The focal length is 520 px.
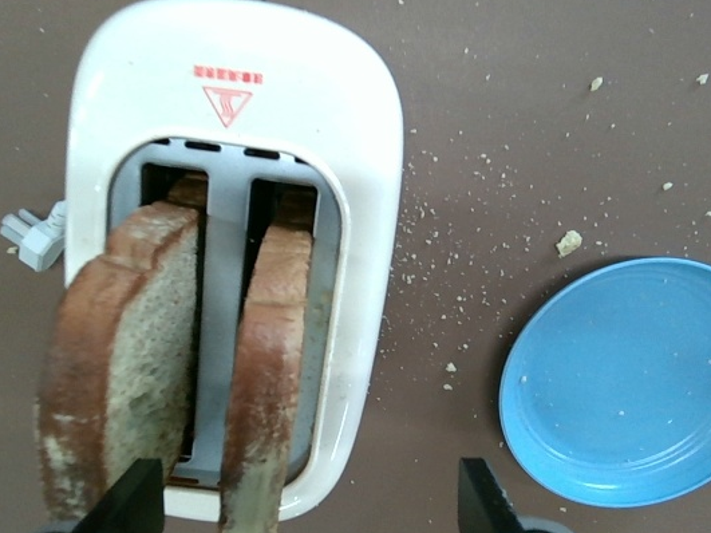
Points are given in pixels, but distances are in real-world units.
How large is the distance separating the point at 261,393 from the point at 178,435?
0.102 m

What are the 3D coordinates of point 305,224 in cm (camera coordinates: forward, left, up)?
(20.6, 2.0, 1.7)

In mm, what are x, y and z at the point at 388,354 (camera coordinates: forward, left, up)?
(384, -25, -65)

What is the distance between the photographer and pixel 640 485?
40.0 centimetres

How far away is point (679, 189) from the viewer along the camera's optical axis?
1.166ft

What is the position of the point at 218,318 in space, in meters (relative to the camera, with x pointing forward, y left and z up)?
(0.209, 0.055, -0.021)

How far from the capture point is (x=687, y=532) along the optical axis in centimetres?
43.4

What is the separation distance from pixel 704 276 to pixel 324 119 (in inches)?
11.98

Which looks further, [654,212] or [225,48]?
[654,212]

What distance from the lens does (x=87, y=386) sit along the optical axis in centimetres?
13.3

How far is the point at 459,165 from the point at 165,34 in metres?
0.219

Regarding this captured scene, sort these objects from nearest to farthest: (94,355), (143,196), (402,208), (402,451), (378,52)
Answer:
(94,355) < (143,196) < (378,52) < (402,208) < (402,451)

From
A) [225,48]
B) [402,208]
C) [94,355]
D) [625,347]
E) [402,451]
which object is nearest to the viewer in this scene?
[94,355]

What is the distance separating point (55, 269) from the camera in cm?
36.0

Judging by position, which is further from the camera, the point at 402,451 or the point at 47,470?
the point at 402,451

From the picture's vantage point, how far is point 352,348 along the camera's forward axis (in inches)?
8.27

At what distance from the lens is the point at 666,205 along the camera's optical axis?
0.358 metres

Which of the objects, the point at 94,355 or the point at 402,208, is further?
the point at 402,208

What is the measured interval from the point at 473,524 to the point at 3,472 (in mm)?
432

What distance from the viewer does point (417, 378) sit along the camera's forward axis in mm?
390

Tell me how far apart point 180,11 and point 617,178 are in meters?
0.296

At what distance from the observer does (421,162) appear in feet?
1.141

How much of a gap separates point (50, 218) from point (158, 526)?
25.4cm
